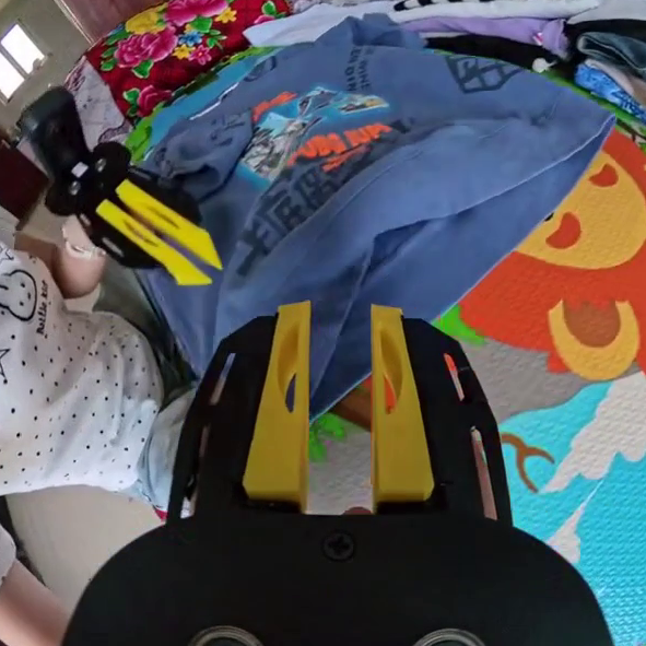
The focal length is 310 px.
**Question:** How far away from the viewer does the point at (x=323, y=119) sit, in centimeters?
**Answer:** Approx. 32.8 cm.

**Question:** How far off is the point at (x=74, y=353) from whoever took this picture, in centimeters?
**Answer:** Approx. 37.5 cm.

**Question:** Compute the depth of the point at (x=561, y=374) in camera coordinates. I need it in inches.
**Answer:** Approx. 6.3 in.

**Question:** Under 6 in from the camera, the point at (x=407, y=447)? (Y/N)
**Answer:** Y.

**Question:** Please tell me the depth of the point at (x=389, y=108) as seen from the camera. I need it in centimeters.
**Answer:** Approx. 31.9 cm.

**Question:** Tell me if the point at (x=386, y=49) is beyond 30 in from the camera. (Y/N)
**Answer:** N.

